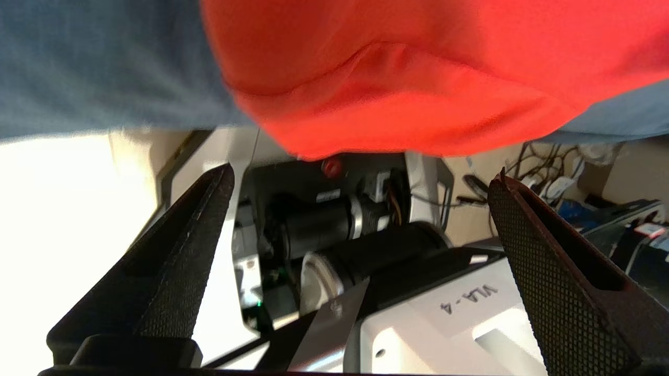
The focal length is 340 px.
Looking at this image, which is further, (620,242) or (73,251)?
(73,251)

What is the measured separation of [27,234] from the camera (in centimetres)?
58.1

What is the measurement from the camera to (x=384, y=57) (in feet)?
0.38

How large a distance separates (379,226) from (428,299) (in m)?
0.38

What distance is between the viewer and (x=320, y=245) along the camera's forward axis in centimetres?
60.8

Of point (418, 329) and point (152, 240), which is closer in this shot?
point (152, 240)

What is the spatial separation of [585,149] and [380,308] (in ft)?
4.27

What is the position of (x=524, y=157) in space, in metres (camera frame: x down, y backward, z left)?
(-0.122, -1.097, -0.611)

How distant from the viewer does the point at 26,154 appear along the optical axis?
0.53 m

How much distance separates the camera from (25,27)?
0.08m

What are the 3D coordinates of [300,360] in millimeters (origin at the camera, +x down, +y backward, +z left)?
(124, -252, 27)

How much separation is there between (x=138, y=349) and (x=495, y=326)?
302 millimetres

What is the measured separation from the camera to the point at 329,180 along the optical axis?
51.8cm

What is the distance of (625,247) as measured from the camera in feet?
1.43

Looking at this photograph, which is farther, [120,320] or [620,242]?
[620,242]

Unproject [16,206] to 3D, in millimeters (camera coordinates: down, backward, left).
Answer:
(18, -554, 528)

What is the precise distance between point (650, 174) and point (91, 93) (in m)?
1.51

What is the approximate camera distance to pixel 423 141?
0.22m

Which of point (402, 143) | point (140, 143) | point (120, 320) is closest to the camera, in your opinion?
point (120, 320)

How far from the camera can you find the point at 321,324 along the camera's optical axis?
28.4 centimetres

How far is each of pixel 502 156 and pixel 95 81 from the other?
1128mm

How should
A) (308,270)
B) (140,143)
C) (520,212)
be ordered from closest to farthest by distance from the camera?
1. (520,212)
2. (308,270)
3. (140,143)

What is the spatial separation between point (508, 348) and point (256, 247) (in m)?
0.39
